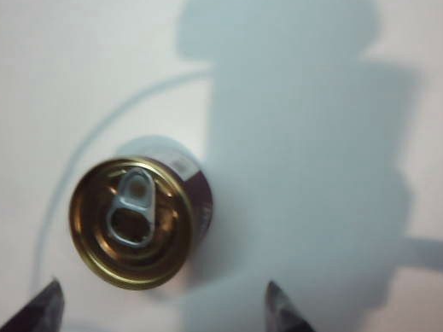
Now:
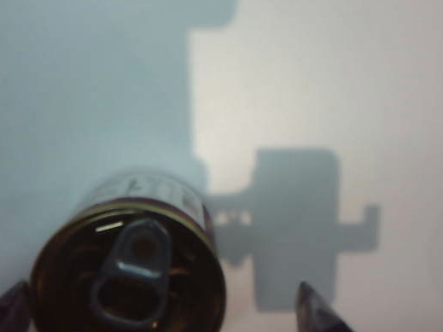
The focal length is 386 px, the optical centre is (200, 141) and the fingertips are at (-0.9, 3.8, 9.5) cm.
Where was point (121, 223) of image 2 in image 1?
[124, 171]
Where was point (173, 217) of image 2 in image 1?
[157, 169]
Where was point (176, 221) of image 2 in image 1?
[157, 172]
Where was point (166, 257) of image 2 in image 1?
[152, 198]
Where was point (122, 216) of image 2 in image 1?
[124, 166]
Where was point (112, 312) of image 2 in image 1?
[120, 235]
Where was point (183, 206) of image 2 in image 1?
[172, 166]
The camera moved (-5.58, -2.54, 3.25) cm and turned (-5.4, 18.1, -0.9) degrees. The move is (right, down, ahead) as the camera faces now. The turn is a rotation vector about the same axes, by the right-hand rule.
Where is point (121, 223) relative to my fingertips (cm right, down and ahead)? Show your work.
Match in image 1: (124, 171)
Lens distortion: small
With the camera's turn undone = (124, 171) rotated by (5.4, -18.1, 0.9) degrees = (-16, 133)
Disparity in x = -16 - 121 = -137 px
Pixels from centre = -16 - 200 = -216 px
Depth = (focal length * move right - pixels from centre * move ahead) / disparity = (386 * (-5.58) - (-216) * 3.25) / (-137) = (-2153.88 - (-702)) / (-137) = -1451.88 / (-137) = 10.6 cm
Right of the camera = (x - centre x) * depth / focal length = (121 - 200) * 10.6 / 386 = -2.2 cm
Down from the camera = (y - centre y) * depth / focal length = (223 - 141) * 10.6 / 386 = 2.3 cm
From the fingertips = (right, down, depth) - fingertips = (-2.2, 2.3, 10.6) - (-0.9, 3.8, 9.5) = (-1.3, -1.5, 1.1) cm
Would the fingertips close on that exact spot? no
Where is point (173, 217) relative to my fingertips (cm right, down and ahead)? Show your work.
Match in image 1: (157, 169)
Lens distortion: small
With the camera's turn undone = (157, 169) rotated by (5.4, -18.1, 0.9) degrees = (24, 131)
Disparity in x = 24 - 173 = -149 px
Pixels from centre = 24 - 200 = -176 px
Depth = (focal length * move right - pixels from centre * move ahead) / disparity = (386 * (-5.58) - (-176) * 3.25) / (-149) = (-2153.88 - (-572)) / (-149) = -1581.88 / (-149) = 10.6 cm
Right of the camera = (x - centre x) * depth / focal length = (173 - 200) * 10.6 / 386 = -0.7 cm
Down from the camera = (y - centre y) * depth / focal length = (217 - 141) * 10.6 / 386 = 2.1 cm
From the fingertips = (right, down, depth) - fingertips = (-0.7, 2.1, 10.6) - (-0.9, 3.8, 9.5) = (0.2, -1.7, 1.1) cm
Would the fingertips close on that exact spot? no
